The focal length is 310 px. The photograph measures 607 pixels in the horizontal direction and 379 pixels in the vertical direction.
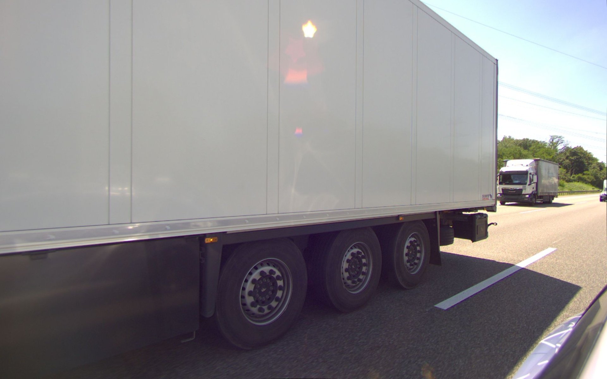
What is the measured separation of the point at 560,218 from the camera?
46.3 ft

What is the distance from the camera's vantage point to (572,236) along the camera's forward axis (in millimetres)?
9297

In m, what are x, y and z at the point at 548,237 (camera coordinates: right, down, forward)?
(7.08, 1.41, 8.94)

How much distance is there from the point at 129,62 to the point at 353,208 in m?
2.37

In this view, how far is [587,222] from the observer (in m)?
12.9

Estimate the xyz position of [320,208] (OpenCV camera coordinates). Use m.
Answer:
(0.21, 0.22, 3.15)

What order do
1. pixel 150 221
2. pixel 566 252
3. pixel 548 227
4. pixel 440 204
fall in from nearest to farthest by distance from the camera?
pixel 150 221 → pixel 440 204 → pixel 566 252 → pixel 548 227

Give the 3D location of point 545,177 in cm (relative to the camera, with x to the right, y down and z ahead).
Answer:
(2014, -71, 2570)

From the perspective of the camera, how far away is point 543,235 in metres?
9.31

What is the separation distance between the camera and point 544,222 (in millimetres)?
12641

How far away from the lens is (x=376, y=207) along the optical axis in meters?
3.62

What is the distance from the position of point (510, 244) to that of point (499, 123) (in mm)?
3256

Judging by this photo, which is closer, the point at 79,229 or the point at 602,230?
the point at 79,229

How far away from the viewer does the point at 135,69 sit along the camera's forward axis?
2069mm

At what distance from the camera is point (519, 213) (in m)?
16.6

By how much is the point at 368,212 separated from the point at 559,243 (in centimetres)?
717

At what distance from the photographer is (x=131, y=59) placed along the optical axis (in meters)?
2.06

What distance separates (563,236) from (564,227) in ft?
7.95

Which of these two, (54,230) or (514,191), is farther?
(514,191)

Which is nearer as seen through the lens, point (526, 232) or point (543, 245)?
point (543, 245)

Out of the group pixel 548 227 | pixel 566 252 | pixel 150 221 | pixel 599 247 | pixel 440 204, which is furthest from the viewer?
pixel 548 227

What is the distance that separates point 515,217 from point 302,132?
15635mm

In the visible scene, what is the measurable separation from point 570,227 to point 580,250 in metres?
5.23
